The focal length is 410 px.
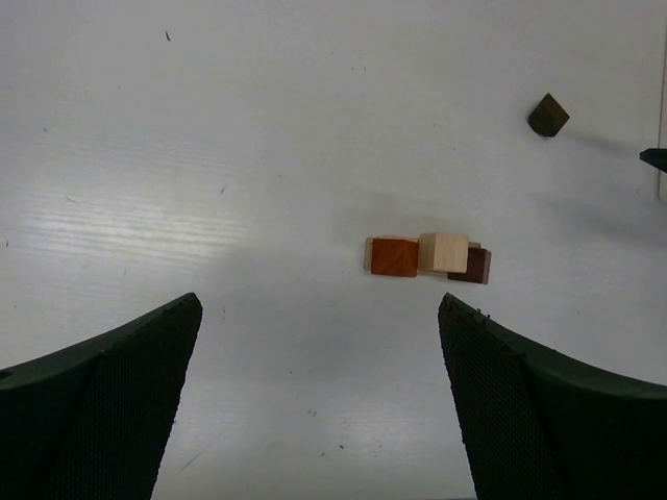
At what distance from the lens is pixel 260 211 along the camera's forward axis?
0.357 metres

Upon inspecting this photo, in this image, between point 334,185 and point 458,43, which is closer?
point 334,185

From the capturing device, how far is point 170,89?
339mm

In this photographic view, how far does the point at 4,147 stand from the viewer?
309mm

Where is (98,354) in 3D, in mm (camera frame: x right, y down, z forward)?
(-52, 22, 90)

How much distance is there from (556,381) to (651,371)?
1.723ft

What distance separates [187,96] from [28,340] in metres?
0.230

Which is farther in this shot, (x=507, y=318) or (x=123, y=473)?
(x=507, y=318)

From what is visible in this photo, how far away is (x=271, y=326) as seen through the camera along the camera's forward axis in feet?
1.177

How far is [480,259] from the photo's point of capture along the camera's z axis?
1.121 ft

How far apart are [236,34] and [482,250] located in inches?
11.07

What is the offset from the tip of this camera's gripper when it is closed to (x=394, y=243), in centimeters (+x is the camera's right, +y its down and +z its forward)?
(5.5, -2.5, 17.7)

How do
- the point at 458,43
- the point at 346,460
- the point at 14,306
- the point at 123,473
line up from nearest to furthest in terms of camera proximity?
the point at 123,473, the point at 14,306, the point at 346,460, the point at 458,43

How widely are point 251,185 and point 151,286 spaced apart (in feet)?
0.388

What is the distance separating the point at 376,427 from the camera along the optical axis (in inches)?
15.06

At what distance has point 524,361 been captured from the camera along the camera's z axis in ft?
0.279

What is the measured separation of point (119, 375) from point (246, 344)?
0.263m

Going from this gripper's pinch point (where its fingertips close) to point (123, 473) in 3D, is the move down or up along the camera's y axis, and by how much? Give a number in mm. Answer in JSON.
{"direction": "down", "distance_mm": 37}

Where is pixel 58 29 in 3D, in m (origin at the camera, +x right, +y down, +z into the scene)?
(-0.216, -0.177, 0.319)

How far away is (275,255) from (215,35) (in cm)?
19.6

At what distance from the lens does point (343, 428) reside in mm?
374

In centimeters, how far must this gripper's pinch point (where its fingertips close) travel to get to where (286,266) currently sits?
21.6

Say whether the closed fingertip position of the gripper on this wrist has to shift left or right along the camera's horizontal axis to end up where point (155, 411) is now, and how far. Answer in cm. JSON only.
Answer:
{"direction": "left", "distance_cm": 4.4}

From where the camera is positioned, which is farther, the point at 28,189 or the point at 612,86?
the point at 612,86

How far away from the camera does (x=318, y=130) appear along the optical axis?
0.371 metres

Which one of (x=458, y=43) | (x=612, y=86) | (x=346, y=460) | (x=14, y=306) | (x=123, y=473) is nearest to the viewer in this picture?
(x=123, y=473)

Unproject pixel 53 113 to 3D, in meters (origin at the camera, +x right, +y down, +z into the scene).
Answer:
(-0.220, -0.110, 0.318)
